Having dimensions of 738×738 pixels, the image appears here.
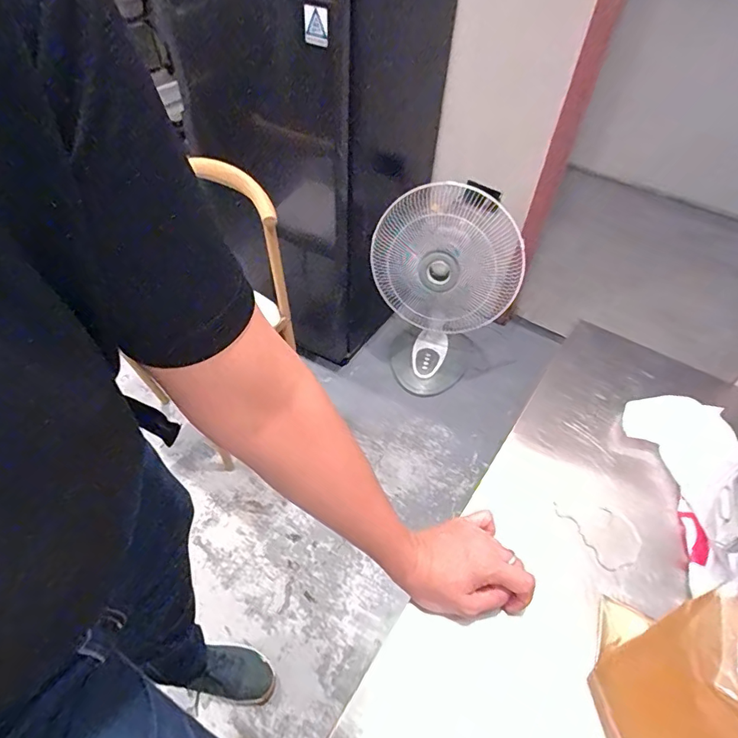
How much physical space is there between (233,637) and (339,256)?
1023 mm

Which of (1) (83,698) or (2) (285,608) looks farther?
(2) (285,608)

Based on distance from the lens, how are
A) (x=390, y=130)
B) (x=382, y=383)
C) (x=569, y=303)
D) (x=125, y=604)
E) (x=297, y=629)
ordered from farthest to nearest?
(x=569, y=303), (x=382, y=383), (x=390, y=130), (x=297, y=629), (x=125, y=604)

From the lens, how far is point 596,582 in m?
0.45

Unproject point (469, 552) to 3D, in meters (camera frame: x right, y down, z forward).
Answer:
(0.091, 0.164, 0.422)

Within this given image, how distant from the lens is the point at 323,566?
1194 mm

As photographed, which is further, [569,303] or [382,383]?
[569,303]

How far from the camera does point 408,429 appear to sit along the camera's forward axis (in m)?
1.46

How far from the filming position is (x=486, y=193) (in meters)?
1.19

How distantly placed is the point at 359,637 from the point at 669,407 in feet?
2.88

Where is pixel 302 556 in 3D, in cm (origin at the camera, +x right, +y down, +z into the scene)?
(-17.1, 48.4, 121.1)

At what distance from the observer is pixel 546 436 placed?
547 mm

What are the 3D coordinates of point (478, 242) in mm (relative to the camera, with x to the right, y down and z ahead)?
(291, -337, 1248)

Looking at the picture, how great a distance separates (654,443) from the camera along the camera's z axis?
545 millimetres

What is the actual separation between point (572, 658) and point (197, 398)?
40.5cm

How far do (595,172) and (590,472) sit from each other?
2229 millimetres

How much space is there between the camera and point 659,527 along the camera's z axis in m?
0.48

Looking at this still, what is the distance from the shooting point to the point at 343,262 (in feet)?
4.58

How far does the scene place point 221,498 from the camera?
129.6cm

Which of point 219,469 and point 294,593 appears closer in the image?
point 294,593

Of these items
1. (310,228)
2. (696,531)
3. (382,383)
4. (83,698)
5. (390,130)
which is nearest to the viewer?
(83,698)

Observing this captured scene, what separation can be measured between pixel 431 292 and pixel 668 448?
2.752 ft

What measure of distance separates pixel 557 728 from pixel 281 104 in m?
1.29
